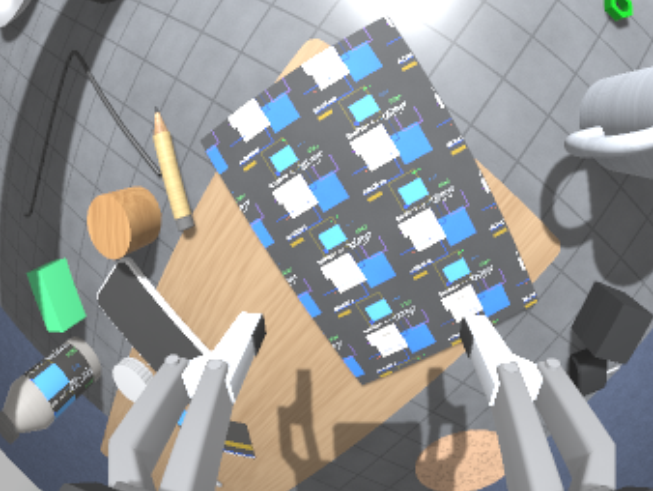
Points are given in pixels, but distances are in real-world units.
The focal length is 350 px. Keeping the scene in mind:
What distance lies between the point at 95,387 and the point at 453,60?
1.581ft

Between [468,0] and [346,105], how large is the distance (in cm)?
10.5

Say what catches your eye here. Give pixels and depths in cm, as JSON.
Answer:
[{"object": "phone", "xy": [145, 317], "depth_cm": 27.2}, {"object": "block", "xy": [611, 323], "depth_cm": 16.8}, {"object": "book", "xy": [371, 203], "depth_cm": 20.8}, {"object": "marker", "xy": [170, 174], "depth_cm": 22.5}, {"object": "cylinder", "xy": [124, 221], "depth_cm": 21.4}, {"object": "charger", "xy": [588, 372], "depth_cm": 19.7}]

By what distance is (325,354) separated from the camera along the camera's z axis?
0.256 m

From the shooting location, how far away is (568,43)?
0.161m

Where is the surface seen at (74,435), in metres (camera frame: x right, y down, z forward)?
(-1.570, 1.126, 1.534)

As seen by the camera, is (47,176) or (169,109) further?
(47,176)

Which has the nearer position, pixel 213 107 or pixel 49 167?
pixel 213 107

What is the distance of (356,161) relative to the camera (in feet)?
0.664

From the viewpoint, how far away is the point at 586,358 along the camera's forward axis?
20.1 centimetres

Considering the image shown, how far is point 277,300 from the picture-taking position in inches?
9.84

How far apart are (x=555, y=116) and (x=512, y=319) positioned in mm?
144

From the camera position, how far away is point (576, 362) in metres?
0.204

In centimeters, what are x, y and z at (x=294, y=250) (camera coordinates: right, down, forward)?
(-2.1, 0.3, 22.6)

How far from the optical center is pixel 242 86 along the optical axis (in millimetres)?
212

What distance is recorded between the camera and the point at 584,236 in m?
0.194

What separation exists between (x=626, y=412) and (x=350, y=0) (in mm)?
1499
